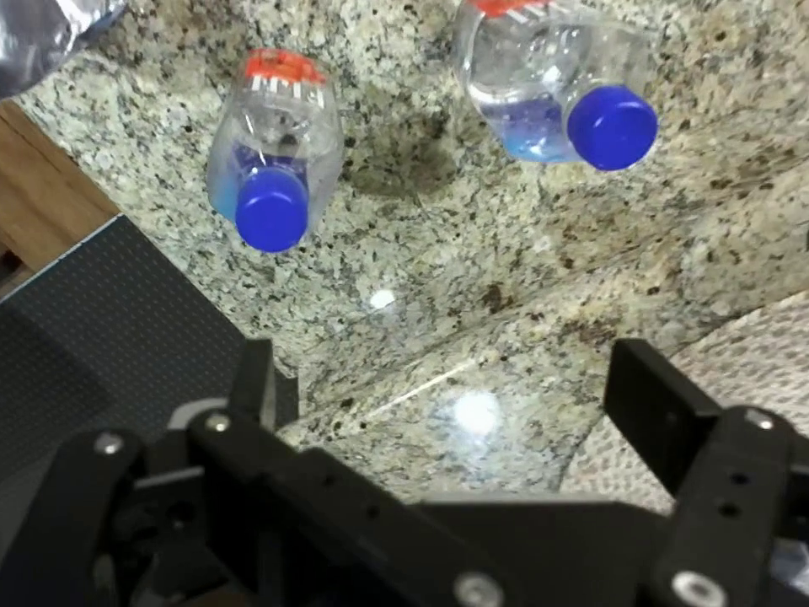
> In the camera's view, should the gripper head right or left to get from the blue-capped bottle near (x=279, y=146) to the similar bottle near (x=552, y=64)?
right
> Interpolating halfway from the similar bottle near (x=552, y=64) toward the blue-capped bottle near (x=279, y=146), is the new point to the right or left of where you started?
left
